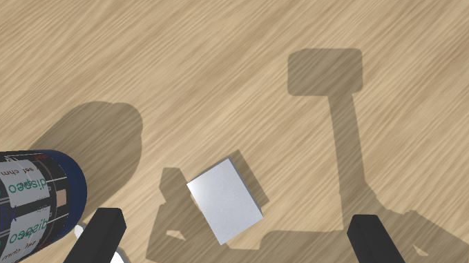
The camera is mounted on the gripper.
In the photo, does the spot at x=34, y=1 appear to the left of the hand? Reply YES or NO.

YES

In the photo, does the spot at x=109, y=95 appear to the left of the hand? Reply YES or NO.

YES

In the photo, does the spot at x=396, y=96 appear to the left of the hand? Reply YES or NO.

NO

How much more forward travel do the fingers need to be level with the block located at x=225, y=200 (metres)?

About 0.02 metres along the axis.

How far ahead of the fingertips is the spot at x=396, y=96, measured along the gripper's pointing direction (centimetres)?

I'd say 7 centimetres.

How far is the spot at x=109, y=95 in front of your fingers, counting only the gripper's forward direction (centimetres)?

7 centimetres forward.

